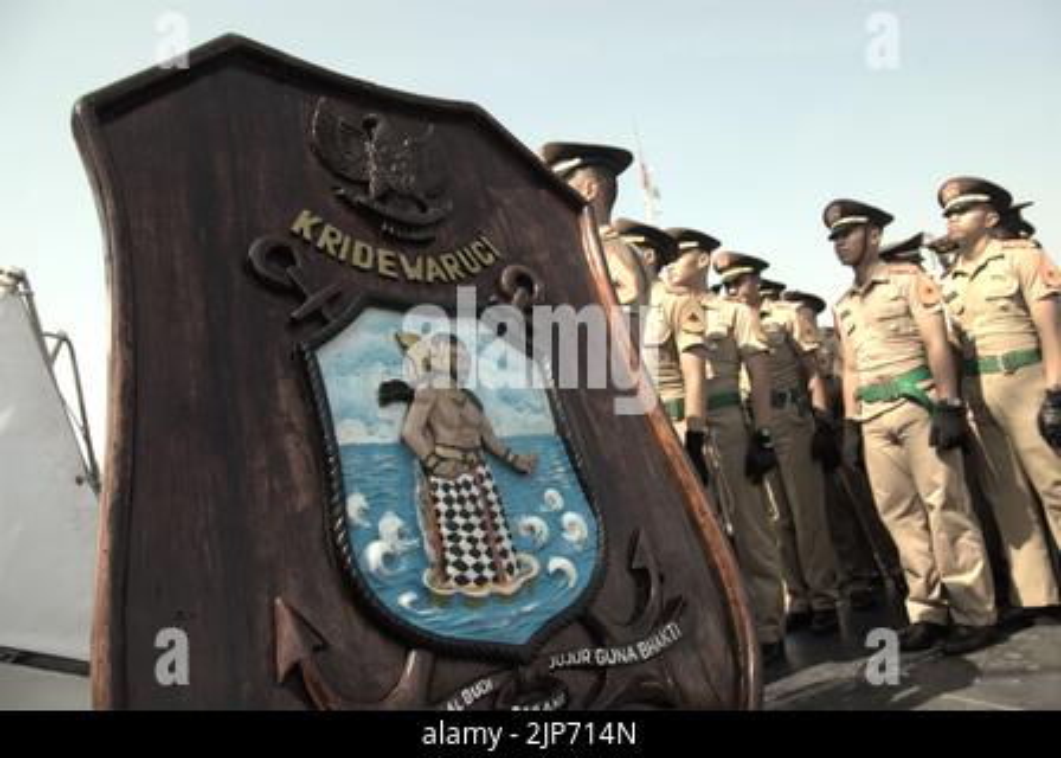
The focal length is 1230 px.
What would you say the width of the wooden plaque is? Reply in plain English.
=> Looks like 94 centimetres.
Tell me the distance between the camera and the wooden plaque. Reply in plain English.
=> Roughly 181 centimetres.
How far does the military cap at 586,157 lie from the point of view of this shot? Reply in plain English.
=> 336 centimetres.
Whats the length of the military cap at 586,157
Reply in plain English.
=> Best guess, 25 centimetres.
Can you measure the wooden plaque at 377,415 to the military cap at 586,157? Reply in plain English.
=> Close to 173 centimetres.
